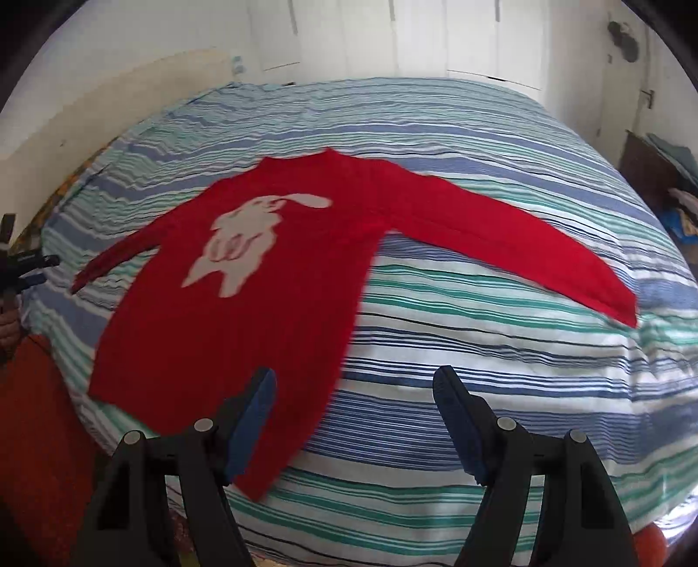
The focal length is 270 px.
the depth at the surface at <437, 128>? 19.7 inches
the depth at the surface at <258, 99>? 41.1 inches
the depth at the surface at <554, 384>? 6.7 inches
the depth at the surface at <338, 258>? 11.1 inches
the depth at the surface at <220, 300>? 10.4 inches
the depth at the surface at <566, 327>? 7.8 inches
